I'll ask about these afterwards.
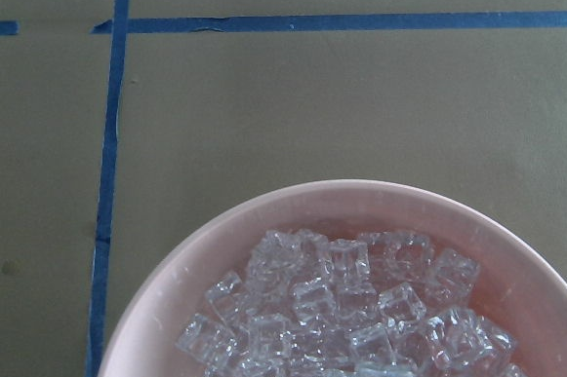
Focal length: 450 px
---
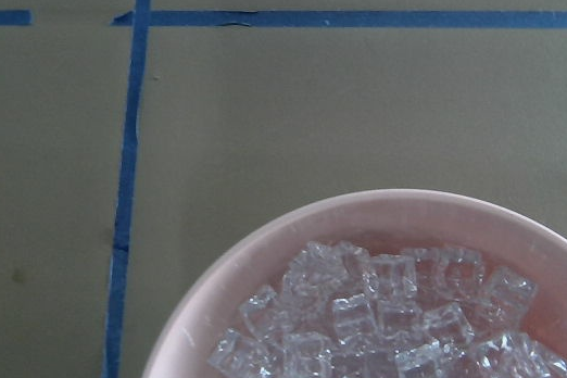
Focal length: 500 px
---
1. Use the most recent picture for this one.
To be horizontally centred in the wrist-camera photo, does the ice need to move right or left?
Left
